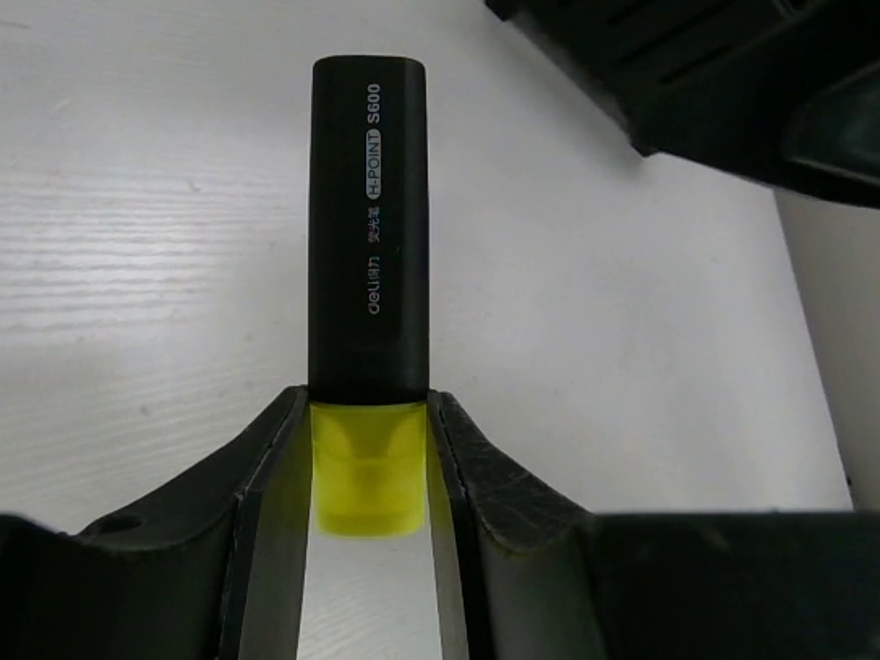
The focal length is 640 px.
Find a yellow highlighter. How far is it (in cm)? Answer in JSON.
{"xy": [367, 198], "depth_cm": 13.5}
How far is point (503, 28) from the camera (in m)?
0.42
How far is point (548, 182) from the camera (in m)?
0.42
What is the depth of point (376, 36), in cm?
34.2
